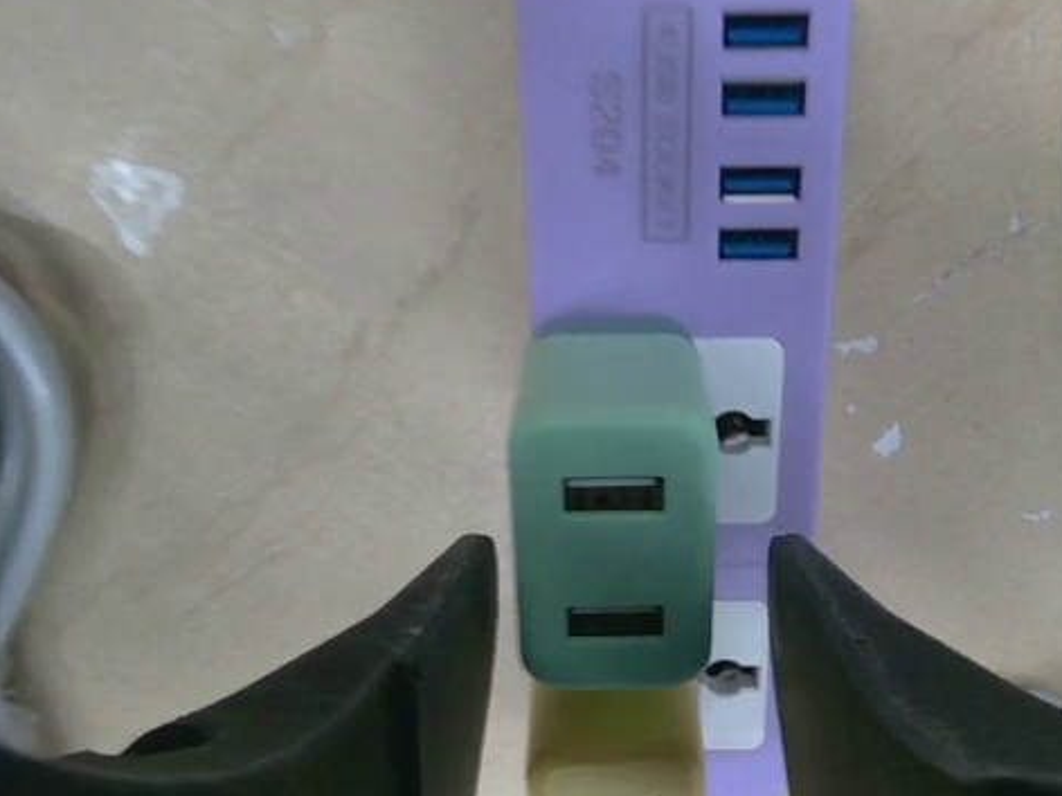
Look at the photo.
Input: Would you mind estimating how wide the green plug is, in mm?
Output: 25 mm
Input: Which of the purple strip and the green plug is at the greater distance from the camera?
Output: the purple strip
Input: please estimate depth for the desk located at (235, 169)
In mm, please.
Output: 177 mm
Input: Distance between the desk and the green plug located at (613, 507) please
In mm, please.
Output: 108 mm
